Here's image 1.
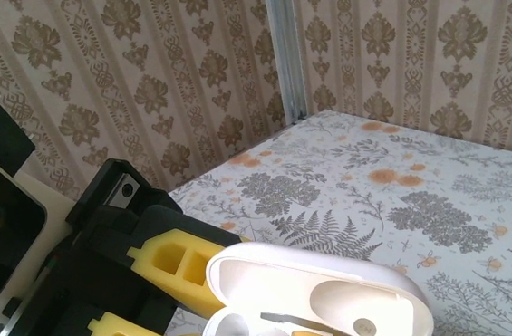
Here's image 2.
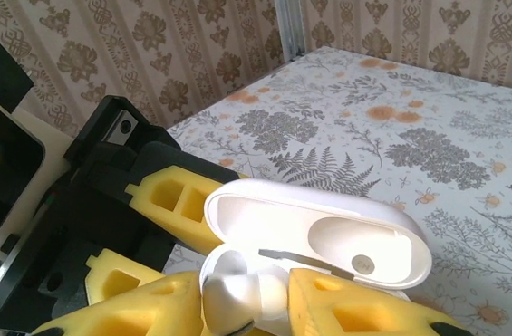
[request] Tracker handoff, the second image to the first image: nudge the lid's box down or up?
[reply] down
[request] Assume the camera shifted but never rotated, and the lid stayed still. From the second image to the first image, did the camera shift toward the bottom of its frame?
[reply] no
